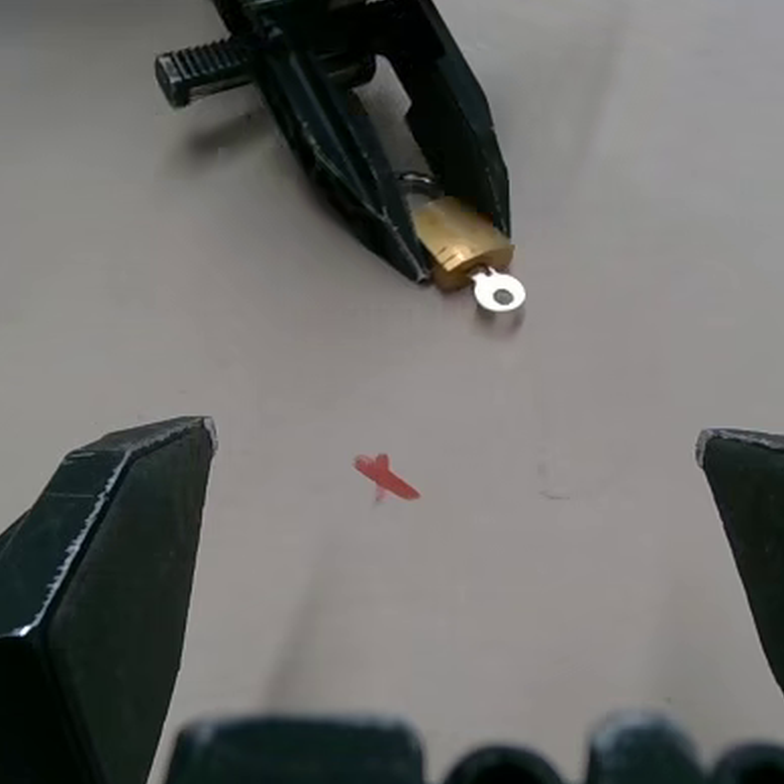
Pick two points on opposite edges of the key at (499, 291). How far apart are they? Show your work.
Physical span ≈ 1.3 cm
Edge pixels: (473, 291), (524, 291)
Apparent span = 524 - 473 = 51 px
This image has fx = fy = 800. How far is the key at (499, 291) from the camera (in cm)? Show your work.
Distance from the camera = focal length * physical span / apparent span = 800 * 1.3 / 51 = 20.4 cm
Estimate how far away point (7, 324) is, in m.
0.198
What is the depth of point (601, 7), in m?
0.276
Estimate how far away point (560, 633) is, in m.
0.158
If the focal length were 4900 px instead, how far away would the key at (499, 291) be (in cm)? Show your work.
Distance from the camera = focal length * physical span / apparent span = 4900 * 1.3 / 51 = 124.9 cm
